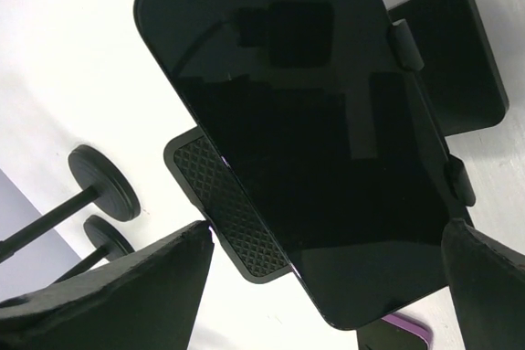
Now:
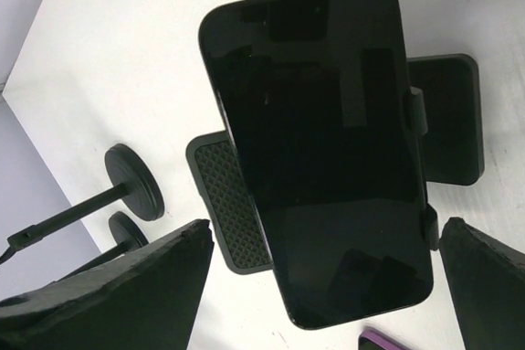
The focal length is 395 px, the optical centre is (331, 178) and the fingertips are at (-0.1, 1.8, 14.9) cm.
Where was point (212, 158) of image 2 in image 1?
[193, 159]
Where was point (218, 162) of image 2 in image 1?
[201, 162]
